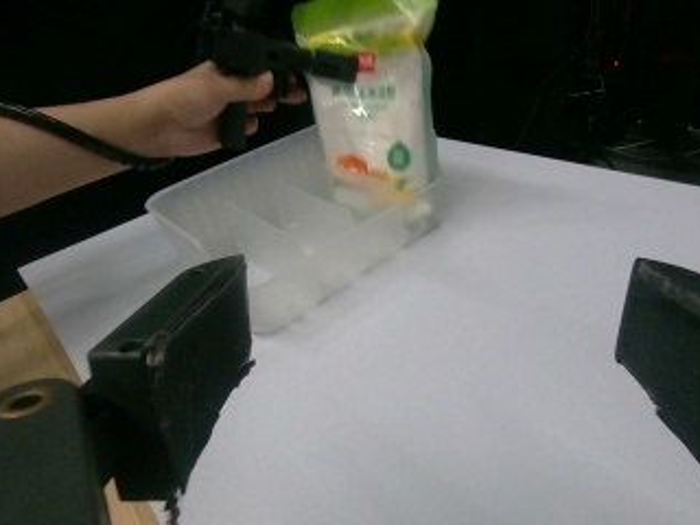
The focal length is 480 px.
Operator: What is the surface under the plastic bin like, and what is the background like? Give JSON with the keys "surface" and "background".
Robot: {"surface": "smooth and white", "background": "dark"}
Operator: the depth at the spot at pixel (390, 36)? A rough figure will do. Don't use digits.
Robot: thirty-nine centimetres
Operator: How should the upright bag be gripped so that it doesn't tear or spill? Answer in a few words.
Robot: Gently but firmly, keeping it upright
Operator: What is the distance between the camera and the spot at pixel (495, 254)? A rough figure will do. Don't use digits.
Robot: forty centimetres
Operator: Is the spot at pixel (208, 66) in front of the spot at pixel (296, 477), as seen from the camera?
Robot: no
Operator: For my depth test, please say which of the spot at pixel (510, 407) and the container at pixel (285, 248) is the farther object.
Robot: the container at pixel (285, 248)
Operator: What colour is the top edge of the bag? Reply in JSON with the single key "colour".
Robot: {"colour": "green"}
